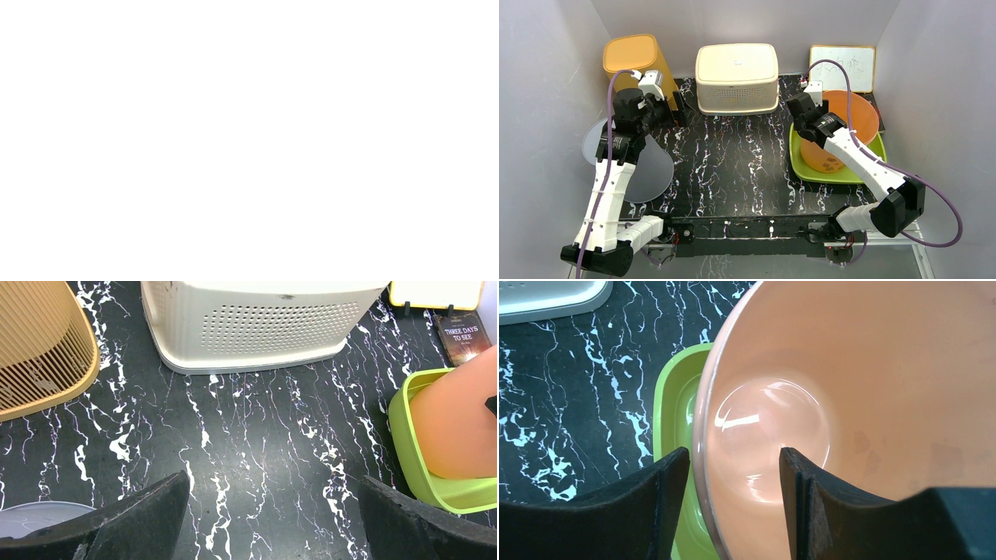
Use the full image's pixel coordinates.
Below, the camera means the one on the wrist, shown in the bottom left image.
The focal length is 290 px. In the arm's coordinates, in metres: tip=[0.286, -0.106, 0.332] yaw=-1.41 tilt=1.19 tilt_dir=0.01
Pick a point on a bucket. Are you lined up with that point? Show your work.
Bucket: pixel (476, 427)
Going straight down, the gripper lands at: (203, 511)
Offset right in the image ≈ 0.382 m
Offset up in the image ≈ 0.124 m
Image right, in the arm's axes = (cos(yaw), sin(yaw)) = (cos(-1.41), sin(-1.41)) = (0.160, -0.987)
Image up, in the arm's axes = (-sin(yaw), cos(yaw)) = (0.987, 0.160)
Move = offset right × image right + offset up × image up = 0.382 × (0.160, -0.987) + 0.124 × (0.987, 0.160) = (0.184, -0.357) m
Goal = tip + move = (0.286, -0.106) + (0.184, -0.357) = (0.470, -0.463) m
Distance to move = √(0.184² + (-0.357)²) = 0.402 m
Lined up (within 0.02 m)? 0.402 ≥ 0.02, so no
